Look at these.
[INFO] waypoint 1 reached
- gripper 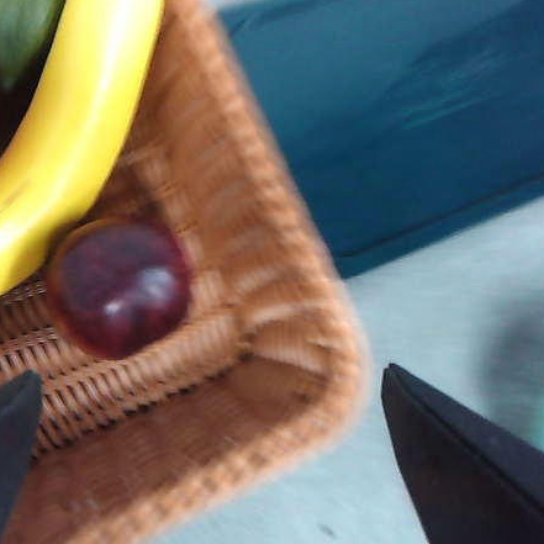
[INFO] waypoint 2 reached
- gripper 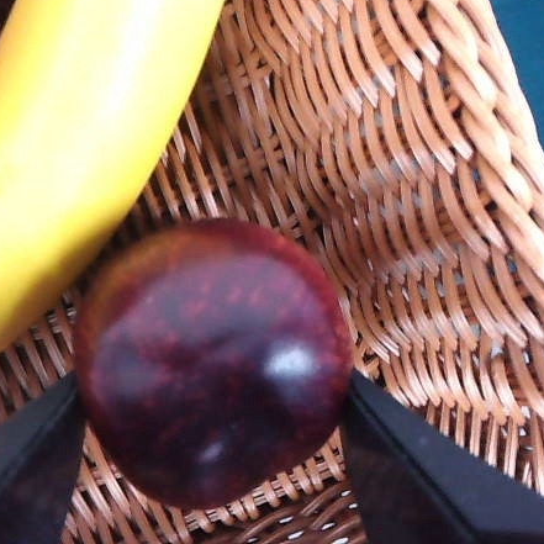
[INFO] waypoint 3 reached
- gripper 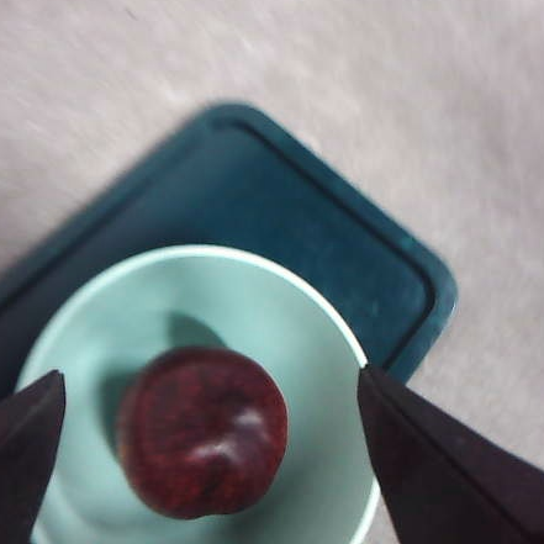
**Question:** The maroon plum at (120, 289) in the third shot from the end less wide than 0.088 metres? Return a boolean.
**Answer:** true

